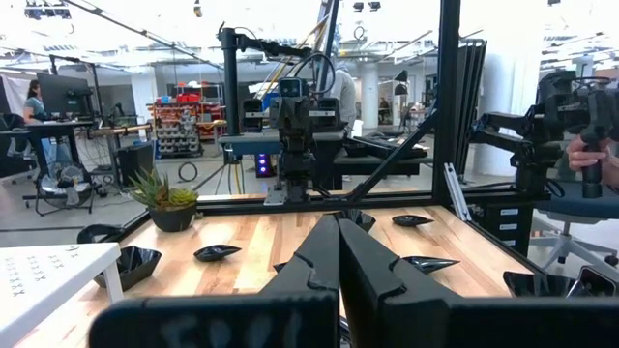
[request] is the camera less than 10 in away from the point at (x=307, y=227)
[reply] no
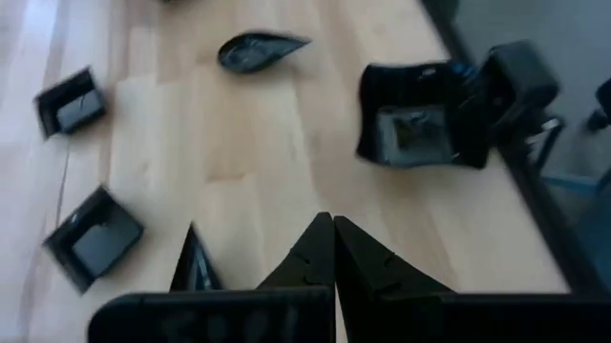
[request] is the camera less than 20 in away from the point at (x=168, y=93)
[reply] yes
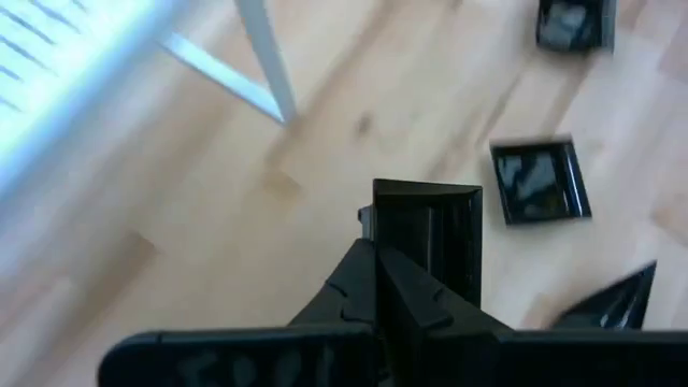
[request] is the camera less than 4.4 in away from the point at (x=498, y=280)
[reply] no
